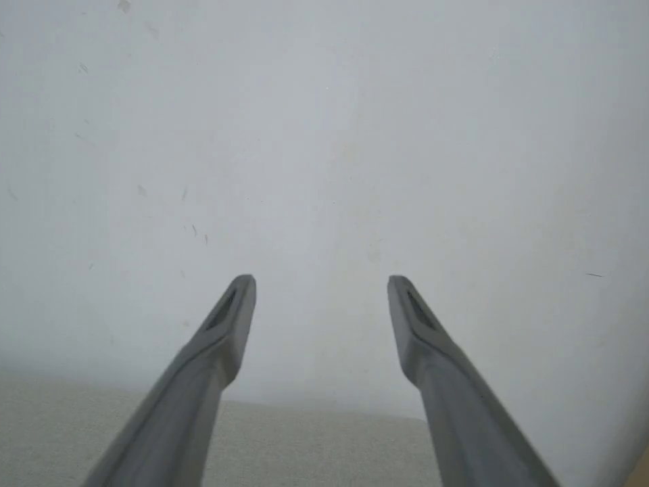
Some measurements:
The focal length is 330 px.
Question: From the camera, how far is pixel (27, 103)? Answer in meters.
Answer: I'd say 0.438 m.

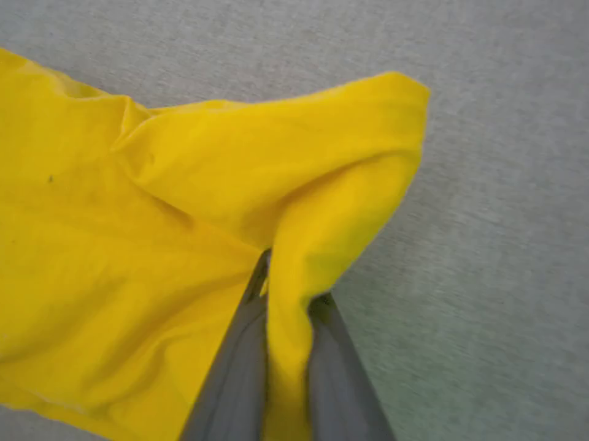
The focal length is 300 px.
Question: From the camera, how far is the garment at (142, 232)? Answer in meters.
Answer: I'd say 0.108 m.

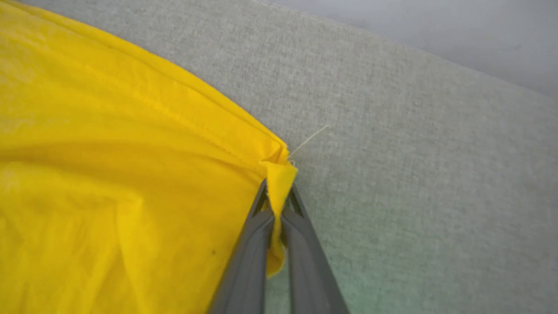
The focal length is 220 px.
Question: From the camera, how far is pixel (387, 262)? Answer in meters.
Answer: I'd say 0.115 m.

